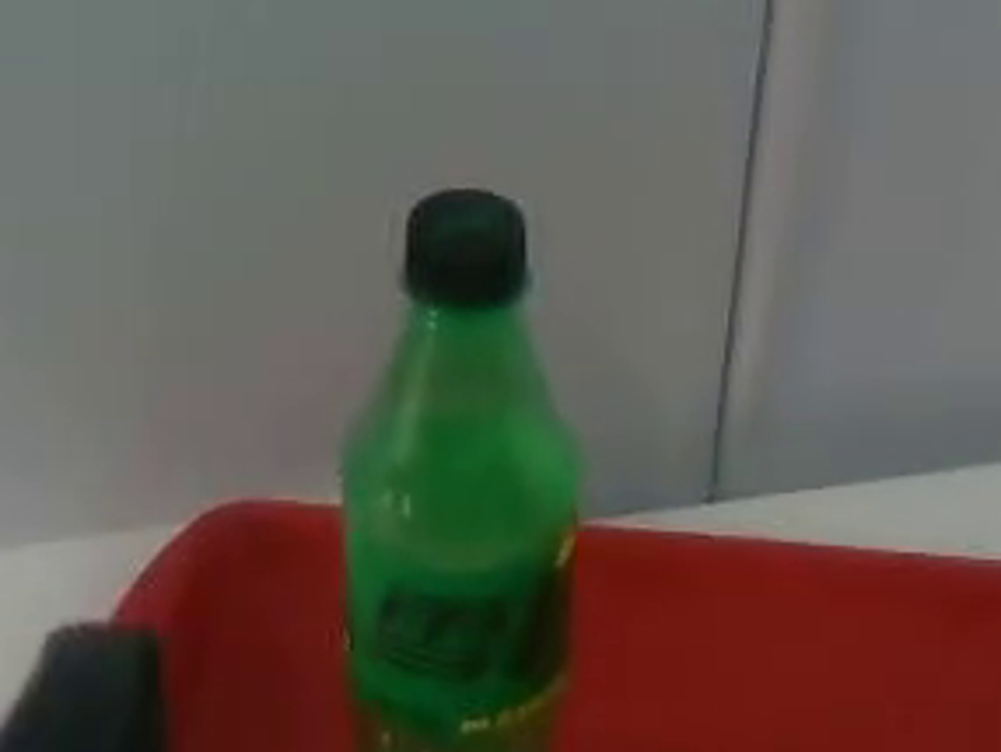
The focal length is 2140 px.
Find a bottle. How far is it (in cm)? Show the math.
Location: (460, 456)
Edge pixels: (348, 570), (568, 570)
Size in the image = 568 − 348 = 220 px
Real size ≈ 5.6 cm
Depth = focal length × real size ÷ size in the image = 2140 × 5.6 ÷ 220 = 54.5 cm
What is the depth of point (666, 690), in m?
0.70
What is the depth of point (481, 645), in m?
0.54
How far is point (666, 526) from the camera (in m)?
0.78
